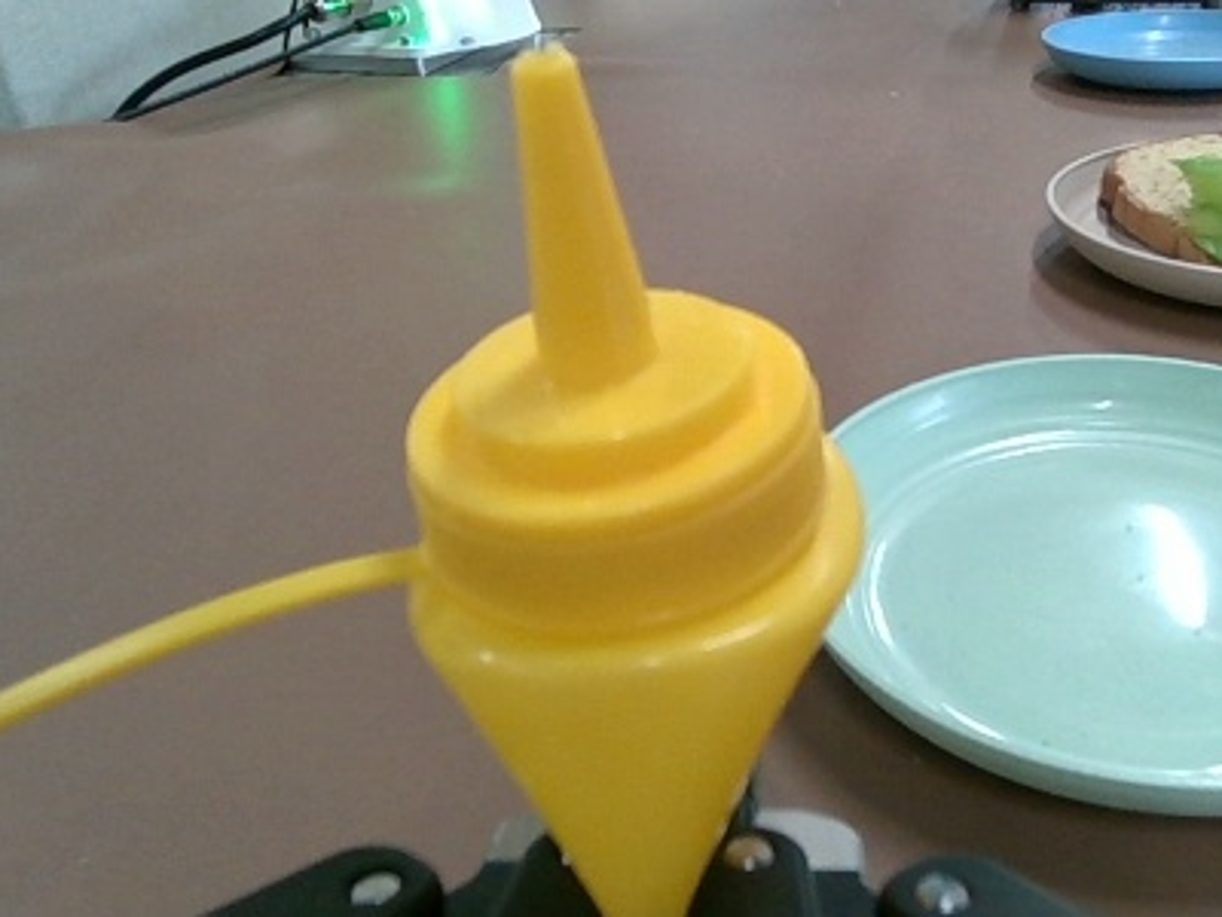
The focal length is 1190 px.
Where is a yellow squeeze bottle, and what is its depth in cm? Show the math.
Location: (633, 493)
Endpoints: (416, 502), (826, 622)
Size in the image = √((826 - 416)² + (622 - 502)²) = 427 px
True size ≈ 3.8 cm
Depth = focal length × true size / size in the image = 1190 × 3.8 / 427 = 10.6 cm
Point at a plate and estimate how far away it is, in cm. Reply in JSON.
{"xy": [1162, 585], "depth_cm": 33.2}
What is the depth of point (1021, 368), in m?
0.411
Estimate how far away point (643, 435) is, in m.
0.098
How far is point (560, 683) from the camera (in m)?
0.100
